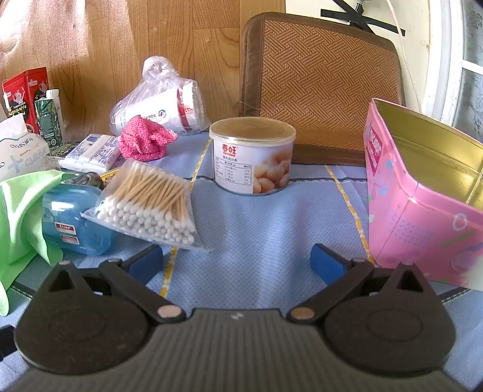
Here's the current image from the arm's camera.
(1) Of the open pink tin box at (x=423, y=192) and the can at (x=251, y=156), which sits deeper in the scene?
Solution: My answer is the can.
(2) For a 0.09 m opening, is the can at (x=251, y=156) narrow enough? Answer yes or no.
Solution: yes
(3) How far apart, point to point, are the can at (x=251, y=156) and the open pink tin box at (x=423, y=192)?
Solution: About 0.128 m, straight-line.
